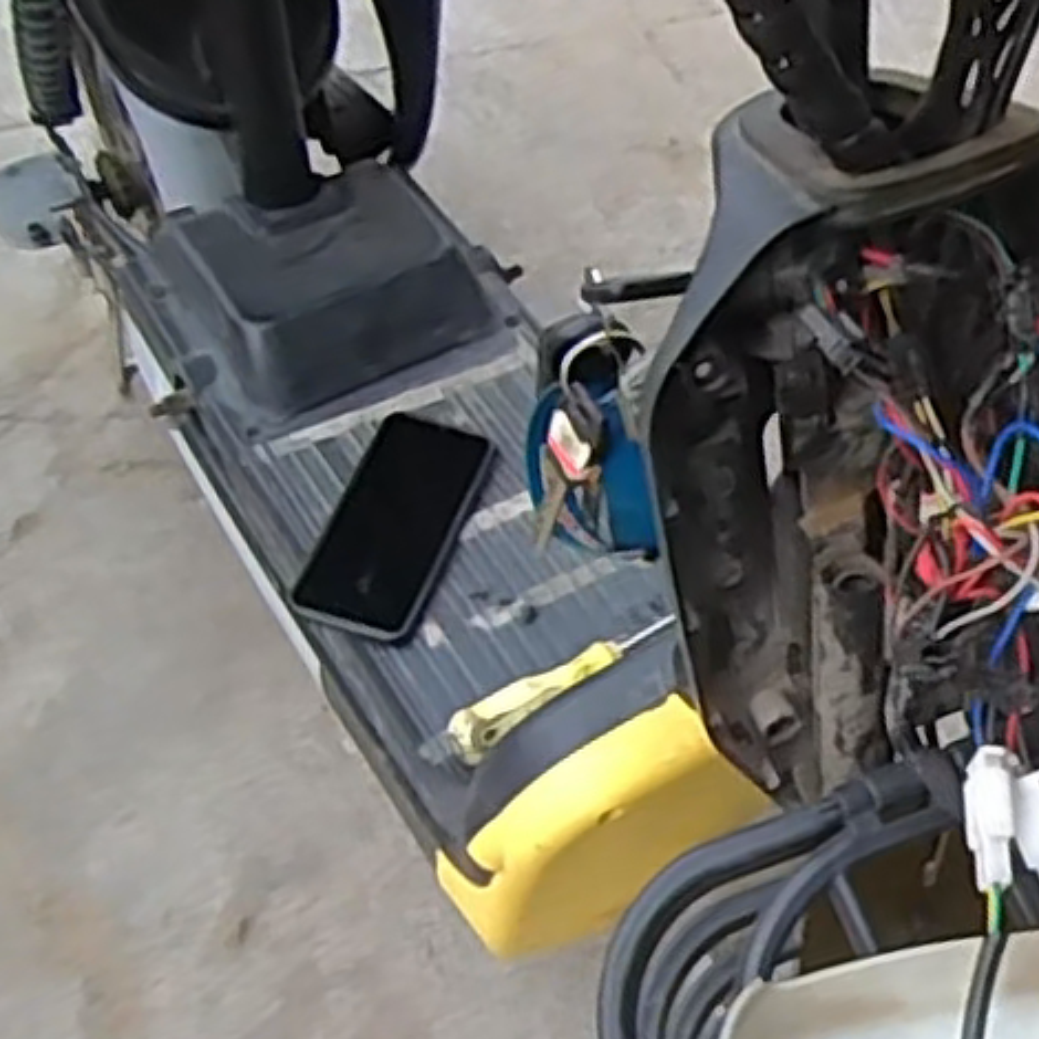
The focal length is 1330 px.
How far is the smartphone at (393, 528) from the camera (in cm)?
81.3
